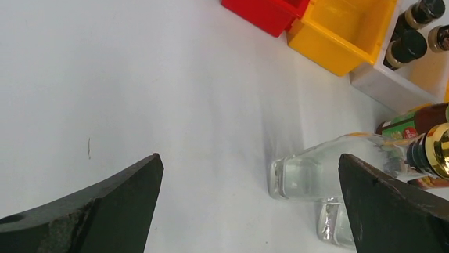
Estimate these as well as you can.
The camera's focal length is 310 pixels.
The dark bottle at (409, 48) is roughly 4 cm across.
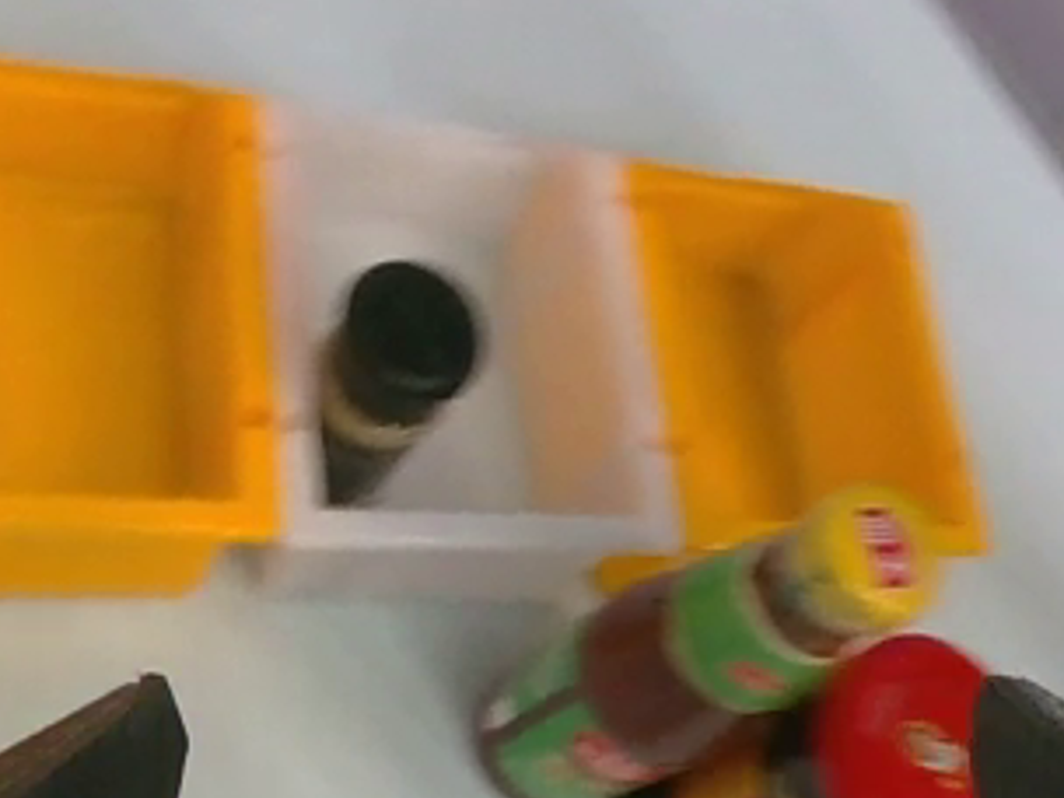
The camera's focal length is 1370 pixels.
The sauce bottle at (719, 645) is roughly 4 cm across.
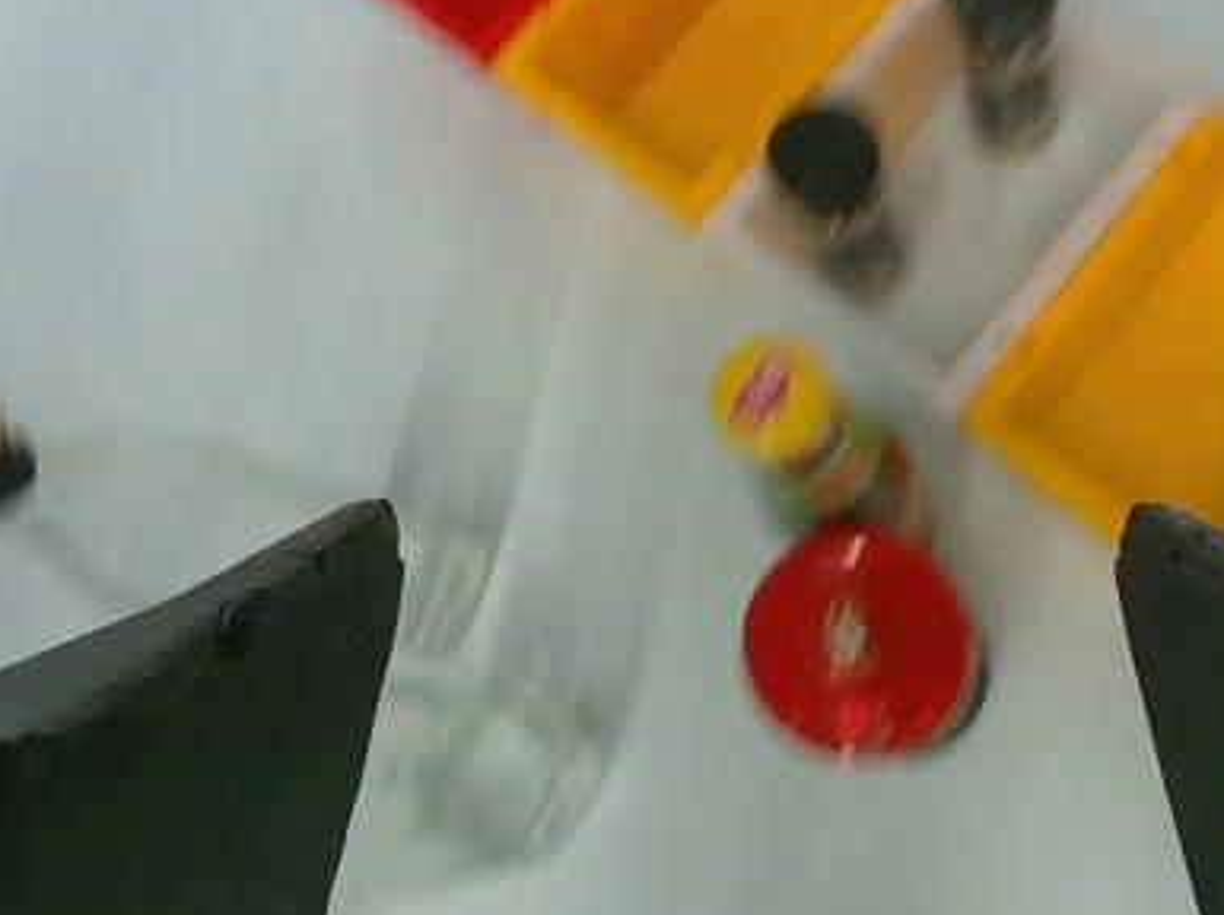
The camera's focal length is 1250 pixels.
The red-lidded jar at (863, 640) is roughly 7 cm across.
